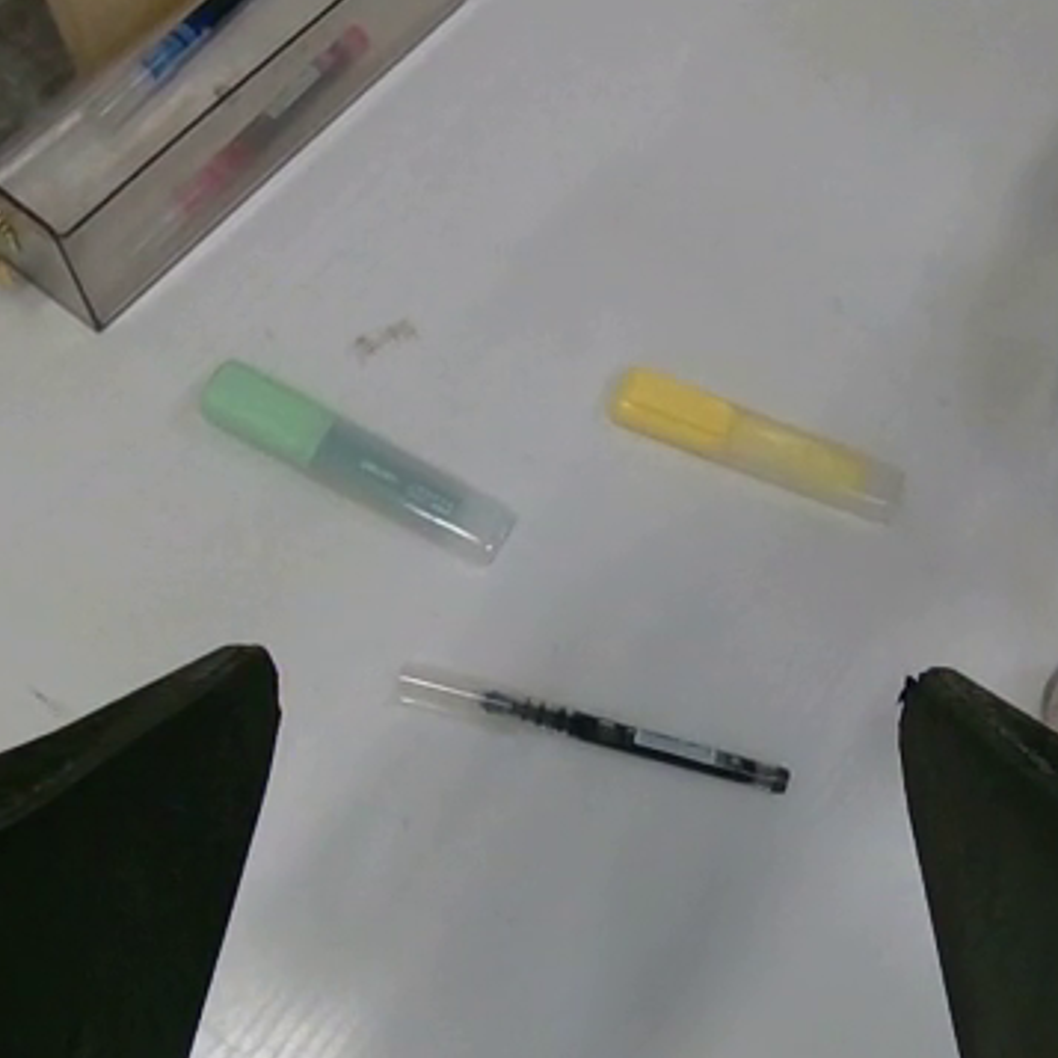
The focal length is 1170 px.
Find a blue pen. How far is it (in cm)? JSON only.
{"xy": [170, 54], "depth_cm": 45.9}
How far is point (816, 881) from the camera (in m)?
0.410
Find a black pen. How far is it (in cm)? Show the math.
Pixel: (440, 691)
Endpoints: (402, 681), (788, 776)
Size in pixels = √((788 - 402)² + (776 - 681)²) = 398 px
True size ≈ 14.0 cm
Distance from the camera = focal length × true size / size in pixels = 1170 × 14.0 / 398 = 41.2 cm
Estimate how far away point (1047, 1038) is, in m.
0.098
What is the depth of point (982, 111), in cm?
54.0
